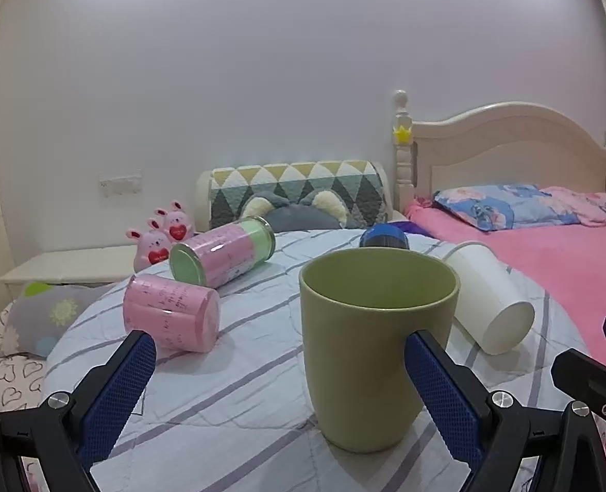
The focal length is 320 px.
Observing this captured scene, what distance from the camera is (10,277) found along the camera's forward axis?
103.7cm

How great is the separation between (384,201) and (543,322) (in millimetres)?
987

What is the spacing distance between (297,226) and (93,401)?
0.982 metres

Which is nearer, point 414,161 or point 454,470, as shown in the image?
point 454,470

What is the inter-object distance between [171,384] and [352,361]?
0.153 meters

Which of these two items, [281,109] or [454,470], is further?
[281,109]

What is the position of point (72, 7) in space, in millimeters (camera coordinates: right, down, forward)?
(-1146, -1234, 941)

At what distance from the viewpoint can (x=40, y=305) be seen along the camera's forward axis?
0.852 m

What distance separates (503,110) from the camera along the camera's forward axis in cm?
125.4

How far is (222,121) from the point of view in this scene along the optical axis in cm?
124.2

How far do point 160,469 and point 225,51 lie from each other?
139.8cm

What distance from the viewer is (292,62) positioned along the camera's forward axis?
1.171 meters

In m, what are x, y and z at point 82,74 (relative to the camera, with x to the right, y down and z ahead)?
(-1.043, -0.832, 1.086)

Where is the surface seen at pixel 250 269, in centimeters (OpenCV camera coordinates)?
(-6.9, 3.1, 41.4)

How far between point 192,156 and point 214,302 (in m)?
1.182

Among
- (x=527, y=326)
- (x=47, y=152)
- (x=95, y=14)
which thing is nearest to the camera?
(x=527, y=326)

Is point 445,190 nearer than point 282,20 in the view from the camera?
No

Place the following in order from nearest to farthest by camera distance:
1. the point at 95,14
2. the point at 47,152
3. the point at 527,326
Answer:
1. the point at 527,326
2. the point at 95,14
3. the point at 47,152

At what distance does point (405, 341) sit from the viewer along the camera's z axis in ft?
0.390

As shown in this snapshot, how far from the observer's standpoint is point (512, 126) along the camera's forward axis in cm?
128.4

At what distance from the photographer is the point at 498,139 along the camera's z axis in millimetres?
1306

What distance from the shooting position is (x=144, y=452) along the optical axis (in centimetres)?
14.3

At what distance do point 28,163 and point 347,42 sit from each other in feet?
5.661
